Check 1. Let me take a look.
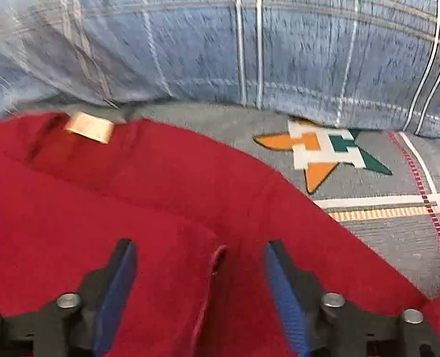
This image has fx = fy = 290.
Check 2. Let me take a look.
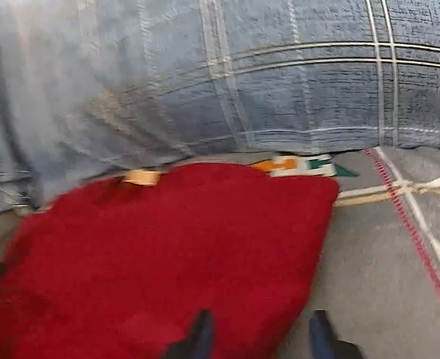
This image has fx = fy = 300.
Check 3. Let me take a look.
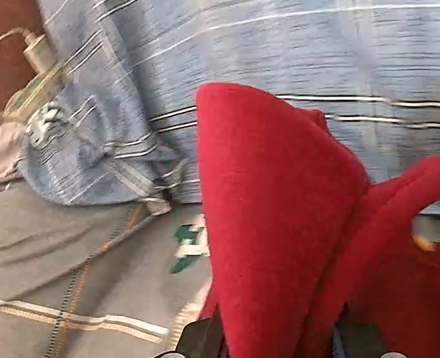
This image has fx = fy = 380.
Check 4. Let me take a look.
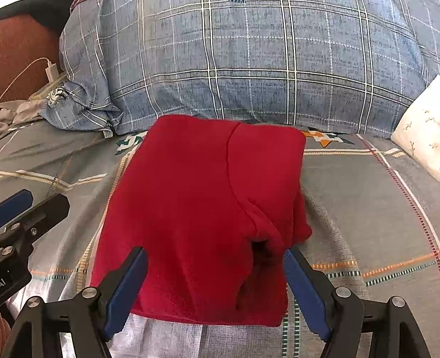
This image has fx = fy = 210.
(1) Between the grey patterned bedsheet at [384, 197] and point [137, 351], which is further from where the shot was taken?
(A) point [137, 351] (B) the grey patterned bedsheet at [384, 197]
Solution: (B)
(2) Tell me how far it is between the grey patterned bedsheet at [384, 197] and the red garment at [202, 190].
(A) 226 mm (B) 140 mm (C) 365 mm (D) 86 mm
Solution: (A)
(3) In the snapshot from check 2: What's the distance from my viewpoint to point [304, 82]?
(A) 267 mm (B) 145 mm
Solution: (A)
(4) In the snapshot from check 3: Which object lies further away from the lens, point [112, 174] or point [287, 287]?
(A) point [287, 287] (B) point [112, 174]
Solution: (B)
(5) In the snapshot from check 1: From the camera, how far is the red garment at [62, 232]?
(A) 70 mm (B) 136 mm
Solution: (B)
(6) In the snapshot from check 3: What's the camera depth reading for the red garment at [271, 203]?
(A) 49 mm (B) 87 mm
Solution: (B)
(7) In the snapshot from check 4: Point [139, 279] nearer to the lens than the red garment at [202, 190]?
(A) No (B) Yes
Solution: (B)
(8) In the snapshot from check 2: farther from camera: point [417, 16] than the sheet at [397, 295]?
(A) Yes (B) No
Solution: (A)
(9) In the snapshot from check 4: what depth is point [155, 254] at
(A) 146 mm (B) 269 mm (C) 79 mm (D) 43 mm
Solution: (A)
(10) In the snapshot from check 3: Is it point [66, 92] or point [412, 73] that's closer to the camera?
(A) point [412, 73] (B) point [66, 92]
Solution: (A)
